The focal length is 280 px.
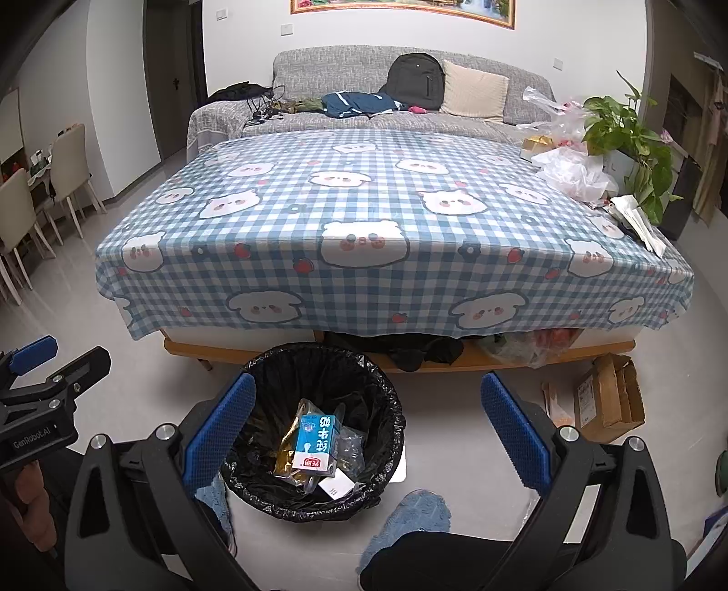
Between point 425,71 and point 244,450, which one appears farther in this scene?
point 425,71

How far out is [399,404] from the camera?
38.0cm

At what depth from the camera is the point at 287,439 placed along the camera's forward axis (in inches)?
17.88

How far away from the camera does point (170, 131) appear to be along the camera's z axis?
7.383ft

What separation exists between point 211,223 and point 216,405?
344 mm

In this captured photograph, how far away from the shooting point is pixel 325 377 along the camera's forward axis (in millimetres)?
481

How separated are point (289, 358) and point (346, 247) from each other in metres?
0.234

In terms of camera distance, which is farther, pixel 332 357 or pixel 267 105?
pixel 267 105

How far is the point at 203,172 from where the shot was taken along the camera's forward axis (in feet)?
1.667

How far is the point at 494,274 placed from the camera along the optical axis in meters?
0.345

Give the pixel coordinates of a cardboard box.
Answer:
(608,400)

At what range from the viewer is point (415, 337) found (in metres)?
0.530

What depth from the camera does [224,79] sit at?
141.4 cm

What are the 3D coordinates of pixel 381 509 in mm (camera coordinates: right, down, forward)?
(21, 450, 467)

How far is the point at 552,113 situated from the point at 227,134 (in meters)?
1.321

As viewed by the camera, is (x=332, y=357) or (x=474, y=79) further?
(x=474, y=79)

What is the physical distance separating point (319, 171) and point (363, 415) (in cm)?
44.8

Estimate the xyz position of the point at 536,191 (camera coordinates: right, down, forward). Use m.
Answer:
(0.330, -0.209, 0.463)
